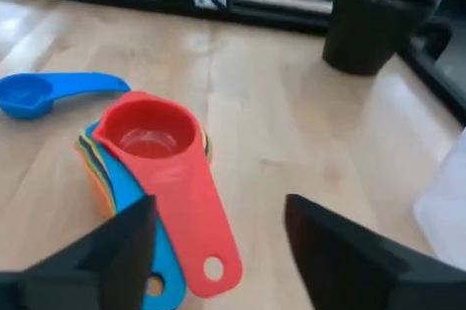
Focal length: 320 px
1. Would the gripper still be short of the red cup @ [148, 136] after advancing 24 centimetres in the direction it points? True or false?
false
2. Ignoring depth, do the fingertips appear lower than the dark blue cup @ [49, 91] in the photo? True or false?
true
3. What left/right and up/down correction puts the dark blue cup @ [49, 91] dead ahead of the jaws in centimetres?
left by 13.7 centimetres; up by 0.6 centimetres
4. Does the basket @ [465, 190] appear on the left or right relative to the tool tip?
right
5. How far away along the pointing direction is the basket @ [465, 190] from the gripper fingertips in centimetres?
10.2 centimetres
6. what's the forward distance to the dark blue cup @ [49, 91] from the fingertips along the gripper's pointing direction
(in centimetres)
19.6 centimetres
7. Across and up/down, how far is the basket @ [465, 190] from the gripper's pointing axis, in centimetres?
right by 18.1 centimetres; down by 4.6 centimetres
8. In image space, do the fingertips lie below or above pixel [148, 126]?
below
